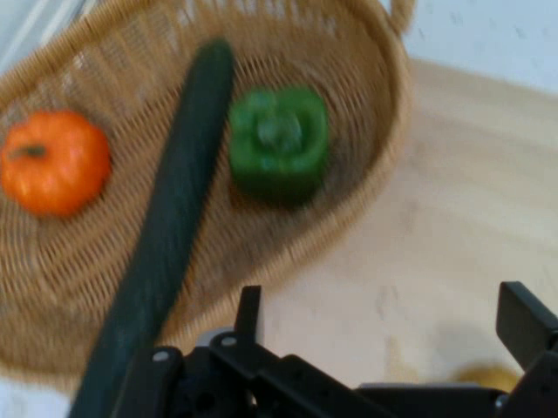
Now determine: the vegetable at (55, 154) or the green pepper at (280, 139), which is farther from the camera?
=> Probably the vegetable.
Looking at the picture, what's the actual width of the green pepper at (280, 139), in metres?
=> That'd be about 0.062 m.
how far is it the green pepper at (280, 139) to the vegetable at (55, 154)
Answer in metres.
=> My estimate is 0.173 m.
